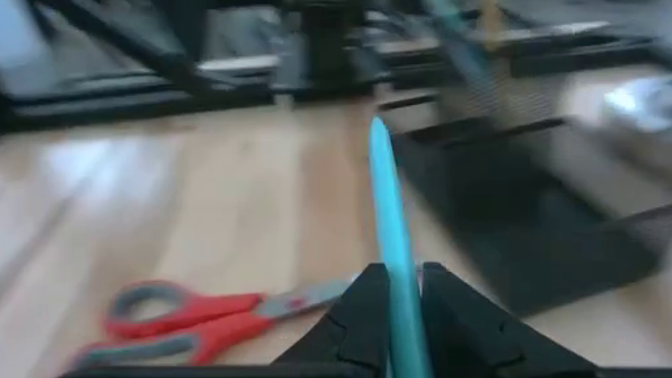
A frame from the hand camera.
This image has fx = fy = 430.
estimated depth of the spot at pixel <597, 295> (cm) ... 22
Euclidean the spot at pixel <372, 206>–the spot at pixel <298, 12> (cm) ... 24
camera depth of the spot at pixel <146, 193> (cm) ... 36
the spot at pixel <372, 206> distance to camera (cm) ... 31
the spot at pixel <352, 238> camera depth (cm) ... 28
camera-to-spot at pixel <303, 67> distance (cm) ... 47
